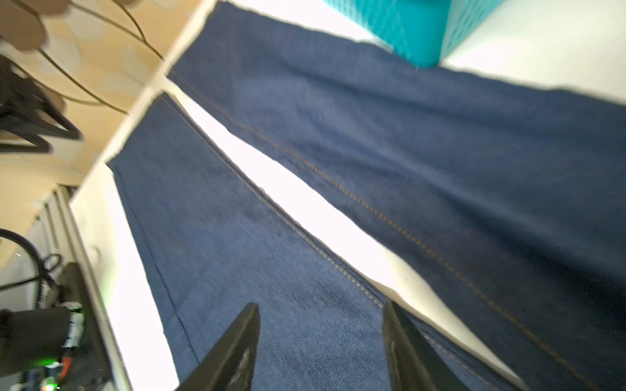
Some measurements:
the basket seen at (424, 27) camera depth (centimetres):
15.9
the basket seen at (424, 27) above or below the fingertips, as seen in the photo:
above
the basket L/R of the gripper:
right
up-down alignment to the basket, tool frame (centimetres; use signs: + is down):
-11.5
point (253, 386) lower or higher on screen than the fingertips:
lower
